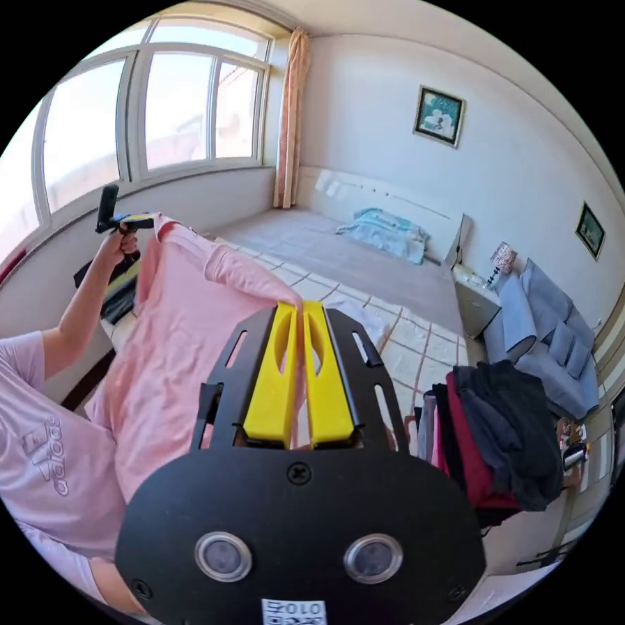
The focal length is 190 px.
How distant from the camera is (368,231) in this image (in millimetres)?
1874

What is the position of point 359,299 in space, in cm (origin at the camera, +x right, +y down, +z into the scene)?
(27.3, -7.5, 111.1)

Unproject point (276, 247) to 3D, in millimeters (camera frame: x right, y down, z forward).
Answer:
(-286, -527, 1509)

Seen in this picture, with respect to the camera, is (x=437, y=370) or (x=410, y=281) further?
(x=410, y=281)

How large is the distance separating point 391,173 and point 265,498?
262.2cm

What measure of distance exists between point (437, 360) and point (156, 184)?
2.164 m

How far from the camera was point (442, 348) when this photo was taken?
35.91 inches

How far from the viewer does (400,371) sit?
775 mm

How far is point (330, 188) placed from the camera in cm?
222.5

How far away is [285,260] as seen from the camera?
4.433ft

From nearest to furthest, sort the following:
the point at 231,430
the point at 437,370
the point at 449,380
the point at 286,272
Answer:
the point at 231,430
the point at 449,380
the point at 437,370
the point at 286,272

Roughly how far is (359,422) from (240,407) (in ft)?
0.141

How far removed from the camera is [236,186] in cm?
169.9

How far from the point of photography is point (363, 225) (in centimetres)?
190.1

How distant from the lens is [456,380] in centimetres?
38.8

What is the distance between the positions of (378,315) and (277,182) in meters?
2.056

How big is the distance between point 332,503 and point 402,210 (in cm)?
253.7

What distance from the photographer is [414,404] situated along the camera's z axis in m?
0.658

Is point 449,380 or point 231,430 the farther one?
point 449,380

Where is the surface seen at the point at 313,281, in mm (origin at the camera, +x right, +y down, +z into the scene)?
(4, -193, 1193)

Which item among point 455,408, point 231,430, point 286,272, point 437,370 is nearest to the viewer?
point 231,430

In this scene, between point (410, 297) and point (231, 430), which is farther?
point (410, 297)

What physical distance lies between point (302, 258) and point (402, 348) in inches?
36.24
